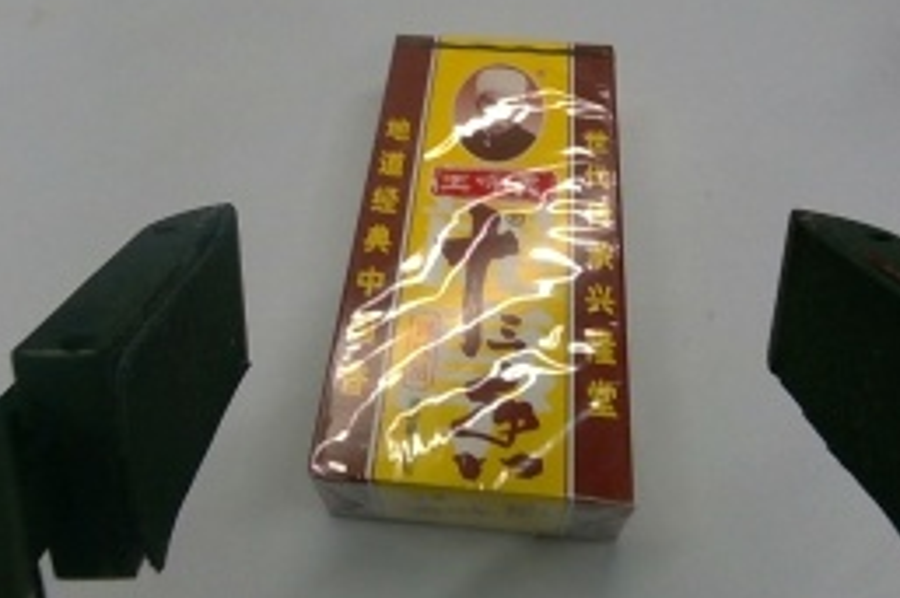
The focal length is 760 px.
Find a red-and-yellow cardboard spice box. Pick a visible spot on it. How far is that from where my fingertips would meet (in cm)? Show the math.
Where the fingertips would meet: pixel (499, 260), depth ≈ 11.4 cm
Red-and-yellow cardboard spice box: pixel (474, 424), depth ≈ 14.0 cm
Ahead = object depth - fingertip depth = 14.0 - 11.4 = 2.6 cm
Right of the fingertips ≈ -0.2 cm
Down from the fingertips ≈ 3.2 cm
Straight-line distance = sqrt(ahead^2 + right^2 + down^2) = sqrt(2.6^2 + (-0.2)^2 + 3.2^2) = 4.1 cm
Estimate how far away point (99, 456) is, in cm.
6.6
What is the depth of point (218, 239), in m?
0.088
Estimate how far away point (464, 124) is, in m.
0.184
